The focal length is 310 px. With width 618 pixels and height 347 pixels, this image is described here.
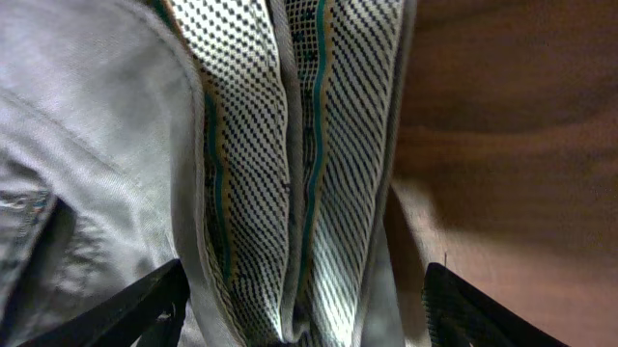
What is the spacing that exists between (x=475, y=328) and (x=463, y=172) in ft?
0.176

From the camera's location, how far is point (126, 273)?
160 mm

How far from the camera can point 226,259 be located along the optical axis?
114 mm

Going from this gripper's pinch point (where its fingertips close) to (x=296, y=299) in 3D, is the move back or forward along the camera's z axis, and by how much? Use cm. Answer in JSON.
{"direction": "forward", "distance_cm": 1.9}

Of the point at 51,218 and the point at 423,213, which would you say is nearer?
the point at 423,213

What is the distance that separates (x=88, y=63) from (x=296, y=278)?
0.125m

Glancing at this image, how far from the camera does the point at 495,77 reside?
97 mm

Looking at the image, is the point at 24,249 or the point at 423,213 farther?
the point at 24,249

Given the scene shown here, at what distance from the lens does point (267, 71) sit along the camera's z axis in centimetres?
10.4

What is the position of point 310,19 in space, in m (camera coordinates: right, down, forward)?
(0.001, -0.050, 0.102)

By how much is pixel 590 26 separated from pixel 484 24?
0.089ft

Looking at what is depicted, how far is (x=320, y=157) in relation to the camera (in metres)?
0.107

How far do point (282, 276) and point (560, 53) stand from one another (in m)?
0.112

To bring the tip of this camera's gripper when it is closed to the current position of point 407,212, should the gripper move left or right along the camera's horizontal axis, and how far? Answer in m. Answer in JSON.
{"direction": "right", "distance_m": 0.037}

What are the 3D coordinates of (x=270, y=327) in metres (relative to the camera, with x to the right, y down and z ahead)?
(-0.013, 0.056, 0.112)

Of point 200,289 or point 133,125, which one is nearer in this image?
point 200,289

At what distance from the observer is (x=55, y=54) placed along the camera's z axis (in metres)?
0.135

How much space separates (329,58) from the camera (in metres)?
0.102

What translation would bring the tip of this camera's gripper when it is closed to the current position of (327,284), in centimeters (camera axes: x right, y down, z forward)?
(0.8, 0.6, 1.7)

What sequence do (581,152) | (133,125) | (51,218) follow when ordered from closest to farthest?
(581,152) < (133,125) < (51,218)

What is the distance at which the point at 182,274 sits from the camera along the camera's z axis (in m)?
0.092

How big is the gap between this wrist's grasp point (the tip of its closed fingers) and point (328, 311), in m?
0.026

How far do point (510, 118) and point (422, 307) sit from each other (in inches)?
2.98

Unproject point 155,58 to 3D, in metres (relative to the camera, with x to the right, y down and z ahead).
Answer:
(-0.059, -0.044, 0.122)

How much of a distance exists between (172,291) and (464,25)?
11.7 centimetres

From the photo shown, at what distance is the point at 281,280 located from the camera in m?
0.111

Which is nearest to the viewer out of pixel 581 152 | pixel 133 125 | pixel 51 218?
pixel 581 152
